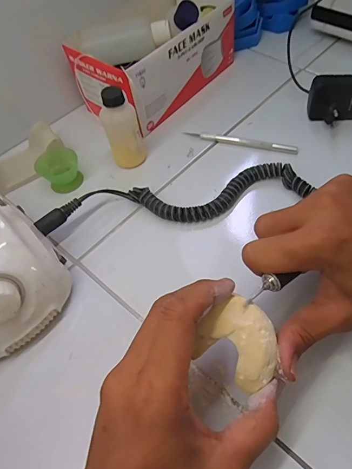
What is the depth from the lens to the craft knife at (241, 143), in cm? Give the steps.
Edges: (183, 133), (298, 151)
True span parallel to the image plane ≈ 13.7 cm
Span in the image = √((298 − 183)² + (151 − 133)²) = 116 px
Focal length ≈ 340 px
Distance = focal length × true span ÷ span in the image = 340 × 13.7 ÷ 116 = 40.2 cm
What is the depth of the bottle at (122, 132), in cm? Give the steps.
Edges: (108, 86), (133, 168)
True span parallel to the image plane ≈ 9.1 cm
Span in the image = √((133 − 108)² + (168 − 86)²) = 86 px
Distance = focal length × true span ÷ span in the image = 340 × 9.1 ÷ 86 = 36.0 cm
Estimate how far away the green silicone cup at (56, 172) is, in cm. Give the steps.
Edges: (44, 152), (79, 187)
True span parallel to the image plane ≈ 5.4 cm
Span in the image = √((79 − 44)² + (187 − 152)²) = 49 px
Distance = focal length × true span ÷ span in the image = 340 × 5.4 ÷ 49 = 37.5 cm
